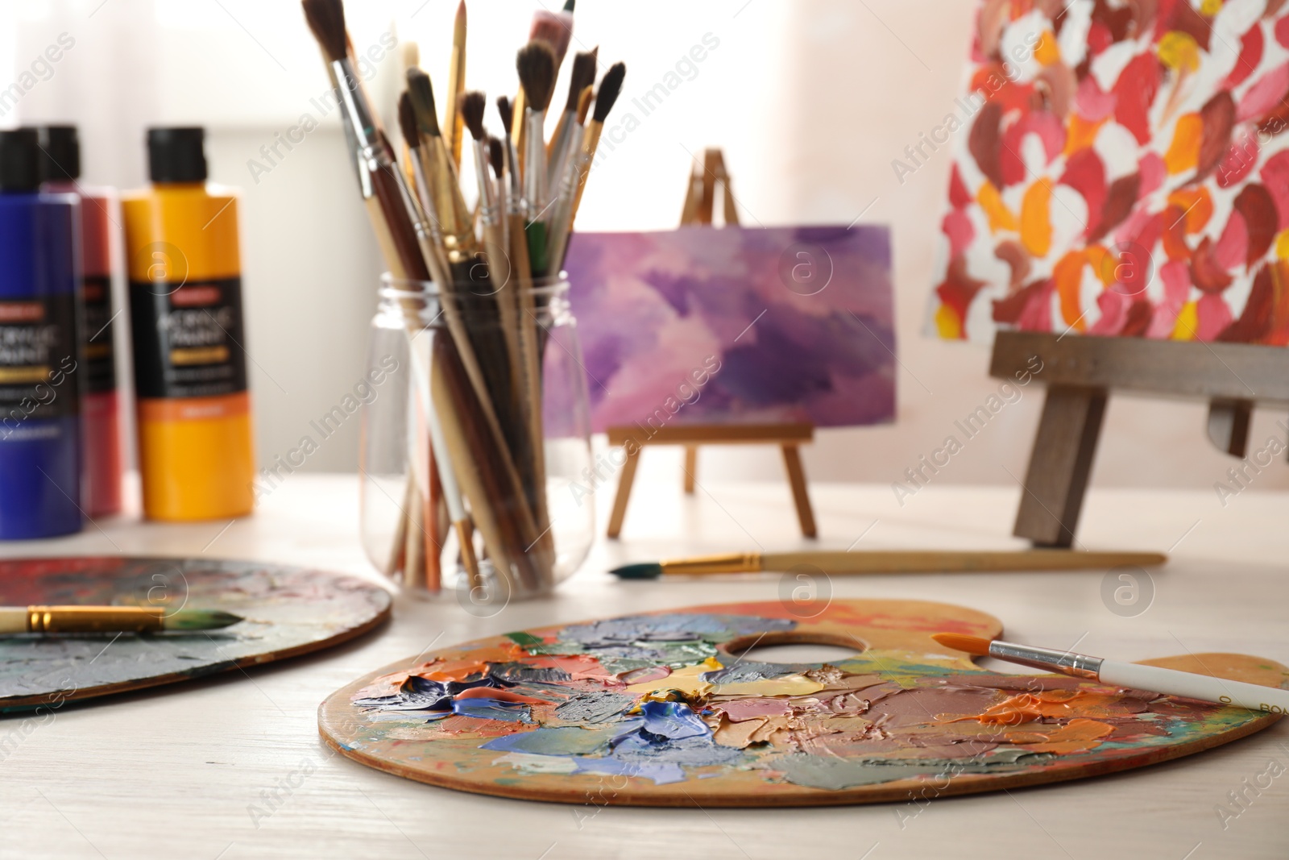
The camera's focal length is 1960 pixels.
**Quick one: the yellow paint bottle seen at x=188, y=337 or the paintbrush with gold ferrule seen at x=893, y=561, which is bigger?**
The paintbrush with gold ferrule is physically larger.

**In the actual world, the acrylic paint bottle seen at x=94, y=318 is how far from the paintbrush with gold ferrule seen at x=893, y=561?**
Straight line: 40.2 centimeters.

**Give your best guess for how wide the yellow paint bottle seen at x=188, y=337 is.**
Roughly 5.1 centimeters.

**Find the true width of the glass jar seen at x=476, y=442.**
About 9.2 centimeters, judging by the image.

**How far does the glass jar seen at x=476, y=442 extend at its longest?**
About 13.0 centimeters, I think.

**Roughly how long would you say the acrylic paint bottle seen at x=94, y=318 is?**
Roughly 18.7 centimeters.

